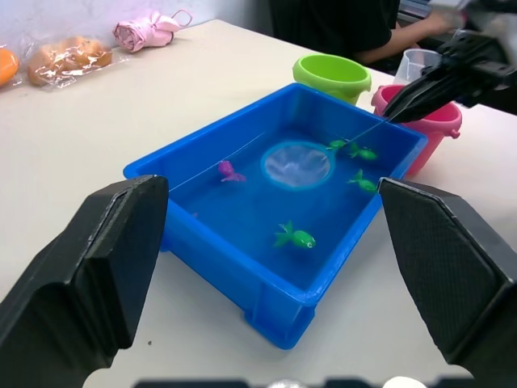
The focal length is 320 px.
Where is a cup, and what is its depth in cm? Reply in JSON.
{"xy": [321, 69], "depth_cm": 46.6}
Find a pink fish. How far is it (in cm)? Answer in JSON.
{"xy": [227, 170], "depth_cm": 34.4}
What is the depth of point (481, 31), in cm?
26.8
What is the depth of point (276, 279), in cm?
19.5
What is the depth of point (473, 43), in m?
0.259
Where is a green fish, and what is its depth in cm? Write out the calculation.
Pixel: (300, 238)
Edges: (276, 233), (310, 234)
Size in pixels = sqrt((310 - 276)^2 + (234 - 233)^2) = 34 px
Real size: about 3.2 cm
Depth = focal length * real size / size in pixels = 320 * 3.2 / 34 = 30.1 cm
